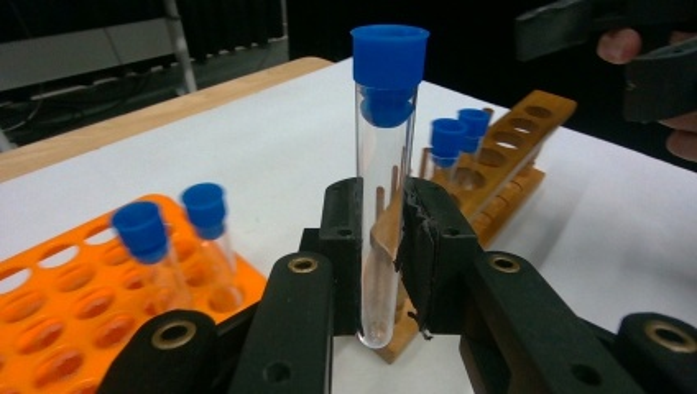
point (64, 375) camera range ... 15 cm
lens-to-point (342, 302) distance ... 8 cm
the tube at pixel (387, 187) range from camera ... 8 cm
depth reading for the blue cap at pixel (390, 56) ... 6 cm
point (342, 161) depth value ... 36 cm
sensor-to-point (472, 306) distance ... 7 cm
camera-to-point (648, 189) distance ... 35 cm
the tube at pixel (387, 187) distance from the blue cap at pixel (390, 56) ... 3 cm
